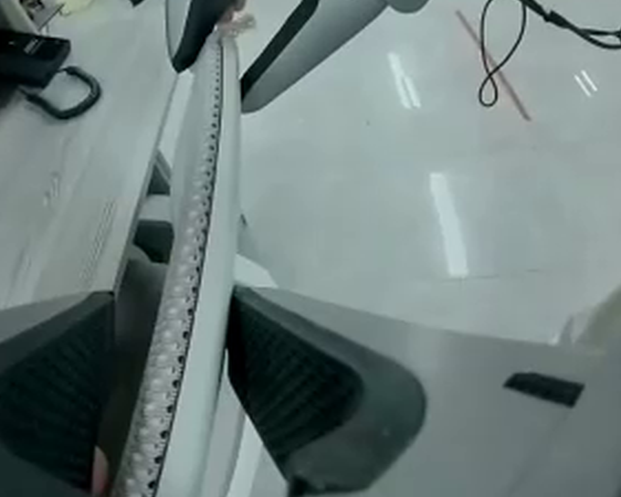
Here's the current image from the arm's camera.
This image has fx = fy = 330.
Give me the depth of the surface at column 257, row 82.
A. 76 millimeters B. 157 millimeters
B. 157 millimeters
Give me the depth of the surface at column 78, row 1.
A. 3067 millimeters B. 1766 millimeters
B. 1766 millimeters
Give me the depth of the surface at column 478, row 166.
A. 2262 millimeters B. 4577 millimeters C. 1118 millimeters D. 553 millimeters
C. 1118 millimeters
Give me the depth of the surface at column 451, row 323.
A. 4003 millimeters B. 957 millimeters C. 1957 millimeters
B. 957 millimeters
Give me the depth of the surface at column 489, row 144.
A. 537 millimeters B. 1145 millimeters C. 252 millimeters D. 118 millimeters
B. 1145 millimeters
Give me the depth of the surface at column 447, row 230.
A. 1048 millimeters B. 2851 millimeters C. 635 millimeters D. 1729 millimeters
A. 1048 millimeters
